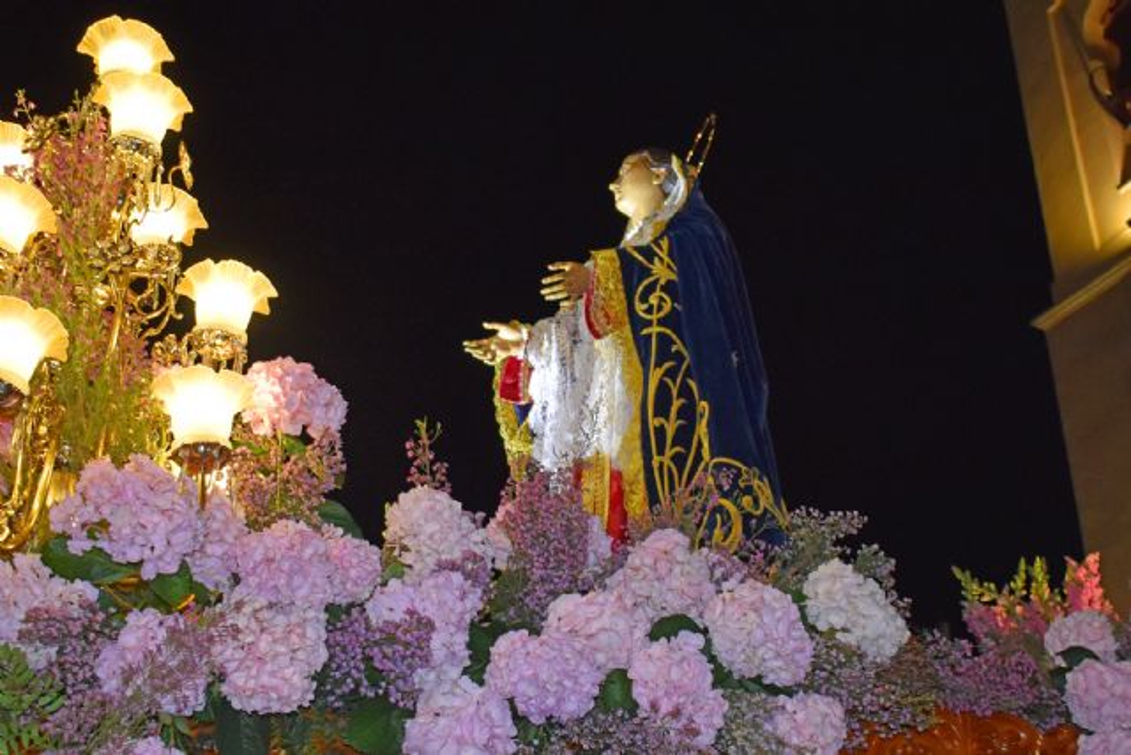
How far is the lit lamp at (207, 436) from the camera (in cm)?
304.3
